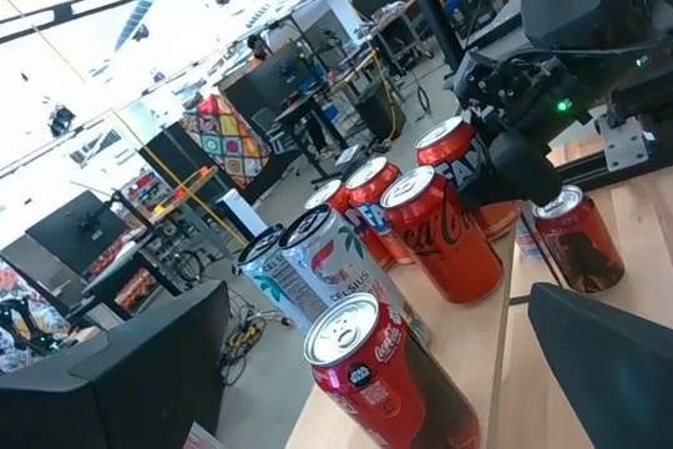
Query: If you counted objects on each side of the photo's vertical midline, which side's count, right or left, would leave out the red can located at (446, 231)?
Result: Left
Query: Which of the red can located at (446, 231) or the tall white can located at (329, 267) would come nearer the other if slid leftward in the camera's view?
Result: The red can
